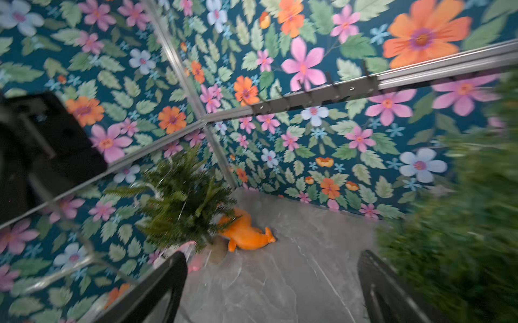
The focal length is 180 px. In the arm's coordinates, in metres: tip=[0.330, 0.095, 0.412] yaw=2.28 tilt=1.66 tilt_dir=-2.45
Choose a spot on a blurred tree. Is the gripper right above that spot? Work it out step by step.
Blurred tree: at (462, 223)
Going straight down, the gripper lands: below the picture
Offset right in the picture ~ 0.136 m
Offset up in the picture ~ 0.040 m
Picture right, in the arm's axes = (cos(yaw), sin(yaw)) = (cos(2.28), sin(2.28)) = (-0.651, 0.759)
Picture up, in the arm's axes = (-sin(yaw), cos(yaw)) = (-0.759, -0.651)
Move = offset right * picture right + offset up * picture up = 0.136 * (-0.651, 0.759) + 0.040 * (-0.759, -0.651) = (-0.119, 0.077) m
Goal = tip + move = (0.330, 0.095) + (-0.119, 0.077) = (0.211, 0.172) m
Length of the move = sqrt((-0.119)**2 + 0.077**2) = 0.142 m
Lined up (within 0.02 m)? 0.142 >= 0.02, so no
